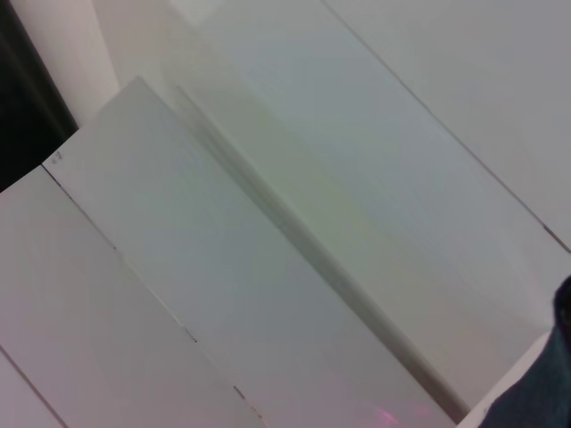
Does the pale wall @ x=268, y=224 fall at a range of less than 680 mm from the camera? no
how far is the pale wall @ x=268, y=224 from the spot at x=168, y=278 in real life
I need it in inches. 11.2 in
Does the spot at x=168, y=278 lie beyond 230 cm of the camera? no
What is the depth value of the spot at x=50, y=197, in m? 1.381 m
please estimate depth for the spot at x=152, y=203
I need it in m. 1.352 m
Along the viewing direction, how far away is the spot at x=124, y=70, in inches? 57.5 in
